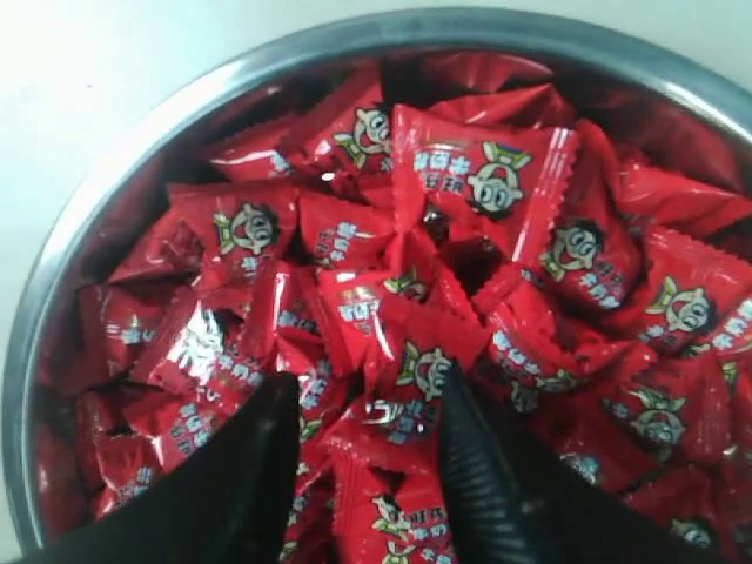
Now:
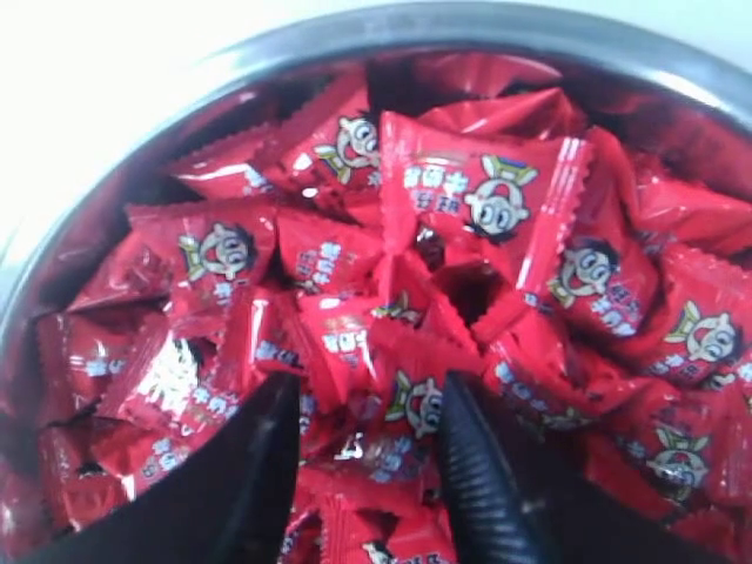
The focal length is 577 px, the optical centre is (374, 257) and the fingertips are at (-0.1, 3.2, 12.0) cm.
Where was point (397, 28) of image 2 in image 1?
[409, 30]
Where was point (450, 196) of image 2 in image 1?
[454, 178]
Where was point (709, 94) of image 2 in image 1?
[683, 92]
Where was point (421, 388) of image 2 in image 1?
[428, 356]
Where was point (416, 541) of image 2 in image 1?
[422, 495]
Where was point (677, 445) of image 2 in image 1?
[657, 406]
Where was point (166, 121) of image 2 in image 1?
[201, 111]
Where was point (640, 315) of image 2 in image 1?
[624, 289]
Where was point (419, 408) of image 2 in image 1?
[428, 374]
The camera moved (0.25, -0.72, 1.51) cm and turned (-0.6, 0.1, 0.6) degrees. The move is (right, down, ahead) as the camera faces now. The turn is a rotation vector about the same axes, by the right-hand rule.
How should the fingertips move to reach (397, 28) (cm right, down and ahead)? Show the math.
In image 1: (409, 30)
Lens distortion: small, but the shift is too small to rely on once the turn is undone
Estimated depth: about 11.1 cm
Right of the camera = (x - centre x) * depth / focal length = (397 - 374) * 11.1 / 577 = 0.4 cm
Down from the camera = (y - centre y) * depth / focal length = (28 - 257) * 11.1 / 577 = -4.4 cm
From the fingertips = (right, down, depth) - fingertips = (0.4, -4.4, 11.1) - (-0.1, 3.2, 12.0) = (0.5, -7.6, -0.9) cm
Would closing now pinch that exact spot? no
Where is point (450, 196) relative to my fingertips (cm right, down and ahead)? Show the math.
In image 1: (454, 178)
Lens distortion: small
Corrected for the turn = (454, 178) rotated by (0.6, -0.1, -0.6) degrees = (452, 171)
Disparity in y = 171 - 196 = -25 px
Pixels from centre = 171 - 257 = -86 px
Depth = (focal length * move down - pixels from centre * move ahead) / disparity = (577 * (-0.72) - (-86) * 1.51) / (-25) = (-415.44 - (-129.86)) / (-25) = -285.58 / (-25) = 11.4 cm
Right of the camera = (x - centre x) * depth / focal length = (450 - 374) * 11.4 / 577 = 1.5 cm
Down from the camera = (y - centre y) * depth / focal length = (196 - 257) * 11.4 / 577 = -1.2 cm
From the fingertips = (right, down, depth) - fingertips = (1.5, -1.2, 11.4) - (-0.1, 3.2, 12.0) = (1.6, -4.4, -0.6) cm
Would closing now pinch that exact spot? no
